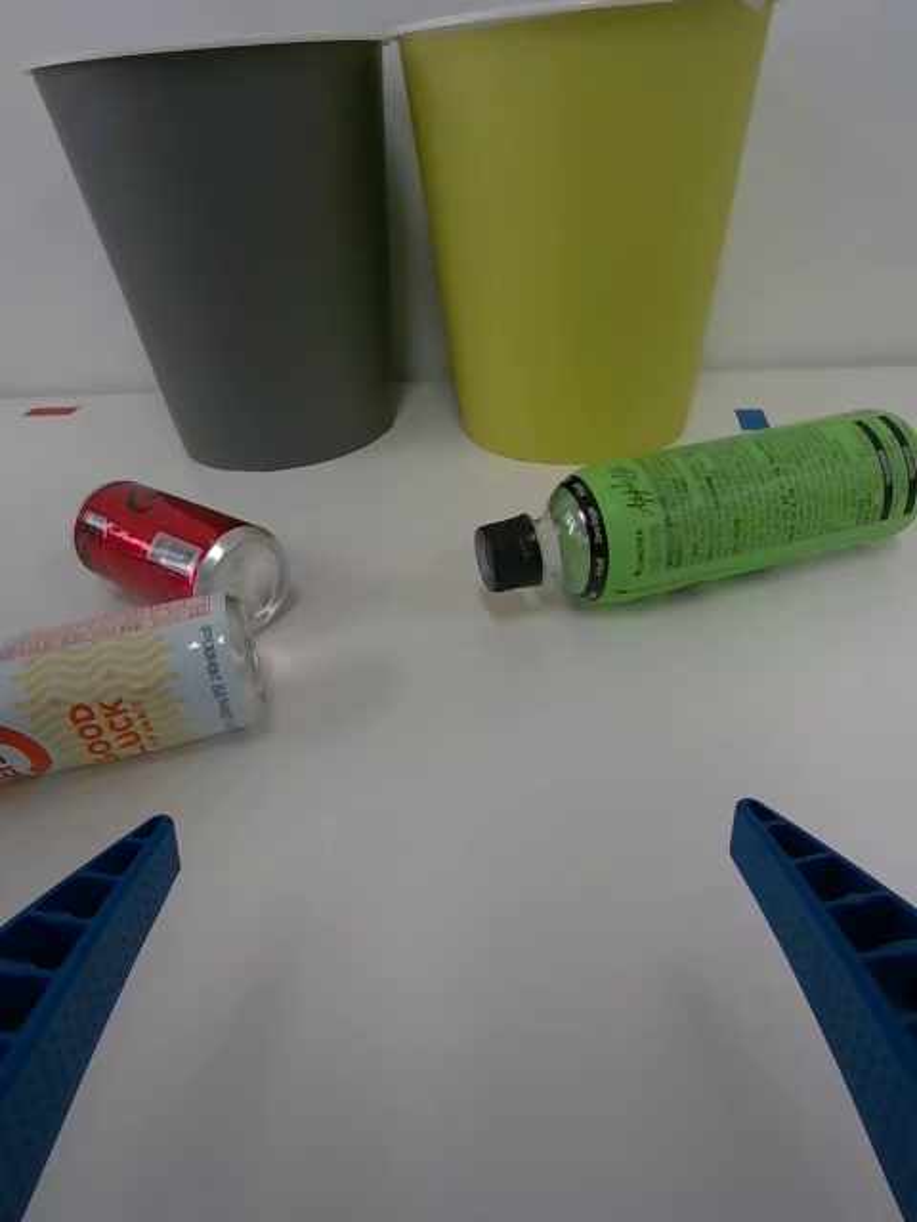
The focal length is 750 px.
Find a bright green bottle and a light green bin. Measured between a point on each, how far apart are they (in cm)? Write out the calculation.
Bright green bottle: pixel (717, 506), depth ≈ 31.4 cm
Light green bin: pixel (575, 231), depth ≈ 38.6 cm
Gap in the image plane ≈ 16.0 cm
Depth gap = 38.6 − 31.4 = 7.2 cm
Total distance = √(gap in the image plane² + depth gap²) = √(16.0² + 7.2²) = 17.5 cm
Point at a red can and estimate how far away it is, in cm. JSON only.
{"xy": [176, 548], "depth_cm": 33.0}
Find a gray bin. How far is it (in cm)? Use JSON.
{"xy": [251, 251], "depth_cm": 42.0}
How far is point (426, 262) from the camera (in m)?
0.556
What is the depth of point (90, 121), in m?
0.384
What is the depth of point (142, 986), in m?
0.214
